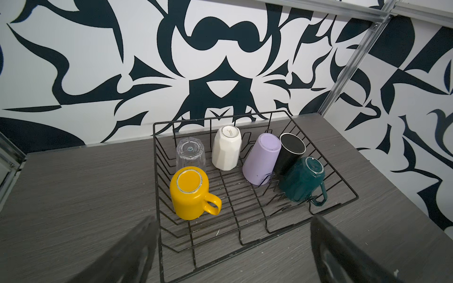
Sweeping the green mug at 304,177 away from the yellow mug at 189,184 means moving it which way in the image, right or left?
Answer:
right
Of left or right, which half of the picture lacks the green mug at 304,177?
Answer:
left
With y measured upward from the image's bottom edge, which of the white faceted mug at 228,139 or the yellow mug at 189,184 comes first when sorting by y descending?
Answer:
the white faceted mug
